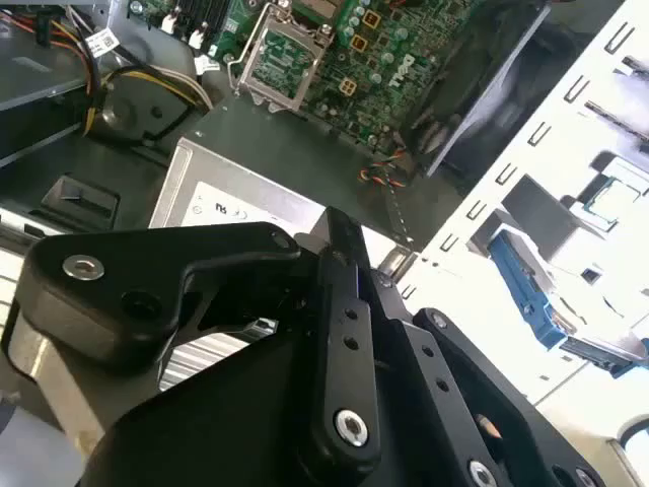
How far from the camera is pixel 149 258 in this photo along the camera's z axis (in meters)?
0.081

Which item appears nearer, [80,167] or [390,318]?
[390,318]

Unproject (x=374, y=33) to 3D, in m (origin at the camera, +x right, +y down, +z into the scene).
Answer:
(0.038, -0.157, 0.300)

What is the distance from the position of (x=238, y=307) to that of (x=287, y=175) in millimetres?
137

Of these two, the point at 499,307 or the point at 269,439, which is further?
the point at 499,307

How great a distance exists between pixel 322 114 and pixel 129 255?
0.910 ft

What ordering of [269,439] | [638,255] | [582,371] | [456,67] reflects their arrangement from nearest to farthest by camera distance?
[269,439] < [456,67] < [638,255] < [582,371]

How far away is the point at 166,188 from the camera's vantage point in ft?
0.700

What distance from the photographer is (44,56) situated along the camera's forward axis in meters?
0.277

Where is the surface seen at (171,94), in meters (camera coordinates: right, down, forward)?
(-0.127, -0.124, 0.333)

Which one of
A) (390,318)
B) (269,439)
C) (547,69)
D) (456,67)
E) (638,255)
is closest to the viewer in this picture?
(269,439)

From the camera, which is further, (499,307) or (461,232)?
(499,307)

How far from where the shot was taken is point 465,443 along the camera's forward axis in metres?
0.067

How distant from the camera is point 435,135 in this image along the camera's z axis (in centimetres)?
22.3

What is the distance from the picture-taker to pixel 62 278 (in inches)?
2.61

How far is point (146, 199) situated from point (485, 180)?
247 millimetres

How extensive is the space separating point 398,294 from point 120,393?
0.259ft

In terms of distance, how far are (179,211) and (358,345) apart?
168 mm

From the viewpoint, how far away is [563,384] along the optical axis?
0.522 m

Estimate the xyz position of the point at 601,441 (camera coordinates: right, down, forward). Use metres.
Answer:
(1.405, 1.005, 2.005)

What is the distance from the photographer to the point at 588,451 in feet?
6.733

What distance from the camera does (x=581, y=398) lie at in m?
1.819

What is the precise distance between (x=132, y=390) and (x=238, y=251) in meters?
0.039
